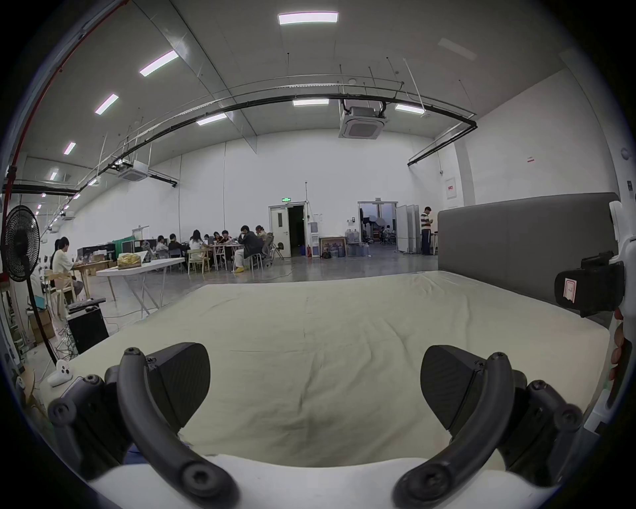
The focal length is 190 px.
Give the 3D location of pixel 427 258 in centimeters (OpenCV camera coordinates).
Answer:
(338.5, 11.4, 520.5)

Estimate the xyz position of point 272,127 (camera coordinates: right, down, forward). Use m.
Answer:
(-1.854, -5.177, 6.324)

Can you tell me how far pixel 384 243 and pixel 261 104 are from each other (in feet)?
23.404

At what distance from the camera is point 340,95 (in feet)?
9.451

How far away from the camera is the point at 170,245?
14.795 ft

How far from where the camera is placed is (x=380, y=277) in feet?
4.468

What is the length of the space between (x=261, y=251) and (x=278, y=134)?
17.357 feet

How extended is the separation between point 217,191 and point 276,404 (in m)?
8.457

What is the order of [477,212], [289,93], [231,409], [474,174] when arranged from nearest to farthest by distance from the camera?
[231,409], [477,212], [289,93], [474,174]

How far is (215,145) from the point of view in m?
6.754

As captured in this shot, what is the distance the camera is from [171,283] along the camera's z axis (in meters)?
3.498

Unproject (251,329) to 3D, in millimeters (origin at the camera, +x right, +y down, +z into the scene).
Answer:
(-252, 284, 655)

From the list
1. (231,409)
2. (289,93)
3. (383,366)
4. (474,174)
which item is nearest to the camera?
(231,409)

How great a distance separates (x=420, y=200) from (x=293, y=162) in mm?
5674

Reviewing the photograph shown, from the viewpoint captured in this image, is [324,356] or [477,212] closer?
[324,356]

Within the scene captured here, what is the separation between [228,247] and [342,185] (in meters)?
4.860

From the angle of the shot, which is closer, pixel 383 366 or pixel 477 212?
pixel 383 366

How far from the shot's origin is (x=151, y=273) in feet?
15.989

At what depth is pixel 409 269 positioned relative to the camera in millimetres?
4036

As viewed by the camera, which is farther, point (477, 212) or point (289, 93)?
point (289, 93)

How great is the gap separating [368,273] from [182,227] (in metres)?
8.048

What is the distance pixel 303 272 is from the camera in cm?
445.7

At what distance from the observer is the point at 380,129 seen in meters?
3.642
